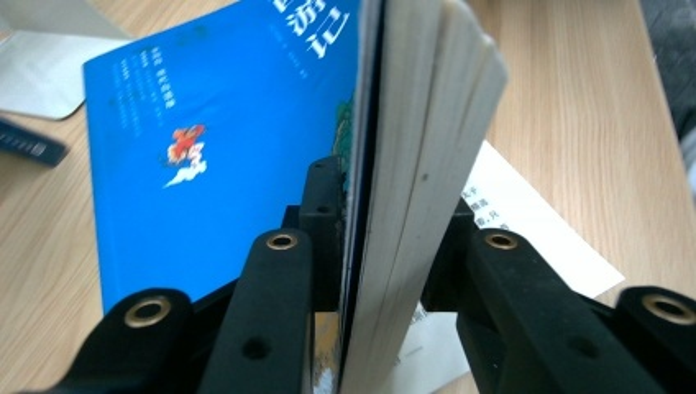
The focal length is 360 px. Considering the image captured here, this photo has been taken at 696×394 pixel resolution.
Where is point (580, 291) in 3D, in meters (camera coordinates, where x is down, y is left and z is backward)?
(0.038, -0.092, -0.139)

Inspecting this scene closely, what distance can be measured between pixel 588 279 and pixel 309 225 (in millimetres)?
124

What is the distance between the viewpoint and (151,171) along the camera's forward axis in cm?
17.2

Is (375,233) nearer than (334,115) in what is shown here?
Yes

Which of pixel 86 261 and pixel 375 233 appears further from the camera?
pixel 86 261

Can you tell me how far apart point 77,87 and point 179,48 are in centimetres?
10.3

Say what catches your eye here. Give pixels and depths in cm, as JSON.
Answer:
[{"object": "blue book", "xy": [222, 164], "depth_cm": 16.7}]

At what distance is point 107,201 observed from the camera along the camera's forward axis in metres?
0.17

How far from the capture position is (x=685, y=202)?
0.498 feet

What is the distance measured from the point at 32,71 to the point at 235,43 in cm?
18.8

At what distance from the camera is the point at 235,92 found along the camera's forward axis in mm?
184

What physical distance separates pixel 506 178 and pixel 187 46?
0.19 meters

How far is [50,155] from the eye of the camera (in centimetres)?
20.7

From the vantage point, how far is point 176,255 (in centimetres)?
15.6

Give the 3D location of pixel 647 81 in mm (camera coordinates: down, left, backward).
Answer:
(-62, -162, -189)

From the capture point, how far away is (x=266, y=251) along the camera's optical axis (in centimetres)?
7.2

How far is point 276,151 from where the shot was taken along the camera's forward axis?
6.52 inches

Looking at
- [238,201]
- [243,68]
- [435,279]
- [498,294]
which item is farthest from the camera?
[243,68]
